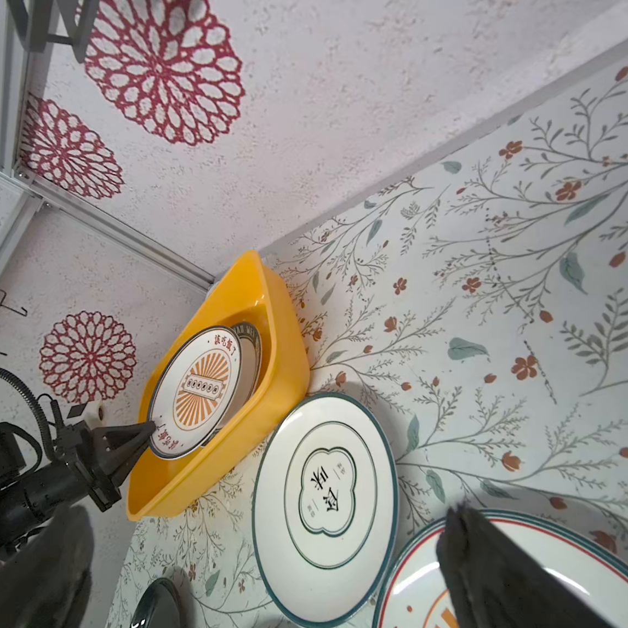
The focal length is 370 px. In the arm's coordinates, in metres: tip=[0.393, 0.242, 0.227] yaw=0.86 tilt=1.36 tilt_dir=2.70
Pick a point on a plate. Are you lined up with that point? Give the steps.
Plate: at (327, 491)
Going straight down, the gripper lands at: (585, 606)
Gap right in the image ≈ -0.162 m
Gap up in the image ≈ 0.099 m
Image right, in the arm's axes = (cos(yaw), sin(yaw)) = (cos(0.86), sin(0.86)) = (0.652, 0.758)
Image up, in the arm's axes = (-sin(yaw), cos(yaw)) = (-0.758, 0.652)
Move = gap right · image right + gap up · image up = -0.162 · (0.652, 0.758) + 0.099 · (-0.758, 0.652) = (-0.181, -0.058) m
New position = tip + move = (0.393, 0.242) + (-0.181, -0.058) = (0.212, 0.184) m
Distance to move = √((-0.181)² + (-0.058)²) = 0.190 m
Lined up (within 0.02 m)? 0.190 ≥ 0.02, so no
